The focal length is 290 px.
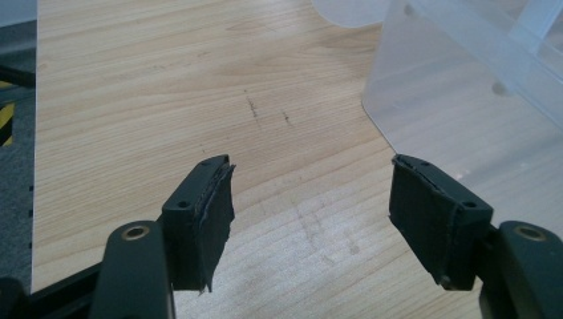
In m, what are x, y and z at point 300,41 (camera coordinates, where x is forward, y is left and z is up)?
(0.258, -0.018, 0.105)

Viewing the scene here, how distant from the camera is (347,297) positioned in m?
0.149

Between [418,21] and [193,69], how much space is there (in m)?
0.169

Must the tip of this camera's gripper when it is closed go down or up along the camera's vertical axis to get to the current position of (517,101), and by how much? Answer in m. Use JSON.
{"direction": "up", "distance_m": 0.029}

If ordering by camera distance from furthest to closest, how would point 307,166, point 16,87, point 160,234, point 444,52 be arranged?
point 16,87, point 307,166, point 444,52, point 160,234

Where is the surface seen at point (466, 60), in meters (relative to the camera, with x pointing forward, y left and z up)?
(0.127, -0.083, 0.044)

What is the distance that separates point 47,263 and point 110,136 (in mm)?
86

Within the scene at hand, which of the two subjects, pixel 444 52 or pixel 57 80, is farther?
pixel 57 80

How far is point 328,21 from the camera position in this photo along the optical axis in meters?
0.274

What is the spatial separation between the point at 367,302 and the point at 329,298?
1.9cm

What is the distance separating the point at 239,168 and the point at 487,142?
0.136 metres

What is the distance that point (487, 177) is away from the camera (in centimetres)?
14.2

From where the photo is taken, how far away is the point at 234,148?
19.7 centimetres

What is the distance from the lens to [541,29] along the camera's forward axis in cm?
10.2

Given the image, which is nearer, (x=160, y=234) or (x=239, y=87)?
(x=160, y=234)

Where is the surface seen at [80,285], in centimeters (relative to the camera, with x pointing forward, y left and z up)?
(6.2, 4.4, -2.8)

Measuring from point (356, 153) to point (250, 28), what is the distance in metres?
0.159

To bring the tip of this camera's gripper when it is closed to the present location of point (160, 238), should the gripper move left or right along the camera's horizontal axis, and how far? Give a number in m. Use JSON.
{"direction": "left", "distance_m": 0.038}

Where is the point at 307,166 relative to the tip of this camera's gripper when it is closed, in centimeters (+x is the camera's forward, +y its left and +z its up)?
(7.7, -0.7, 0.1)

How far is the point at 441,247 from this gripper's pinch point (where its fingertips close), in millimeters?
52

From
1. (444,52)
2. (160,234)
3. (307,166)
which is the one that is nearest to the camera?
(160,234)

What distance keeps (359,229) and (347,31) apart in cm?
18.9

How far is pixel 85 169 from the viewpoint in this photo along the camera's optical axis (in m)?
0.186

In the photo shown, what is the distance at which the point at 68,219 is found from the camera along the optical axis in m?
0.168

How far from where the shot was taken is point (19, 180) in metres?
0.836

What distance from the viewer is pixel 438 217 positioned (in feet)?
0.248

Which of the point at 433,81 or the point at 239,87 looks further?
the point at 239,87
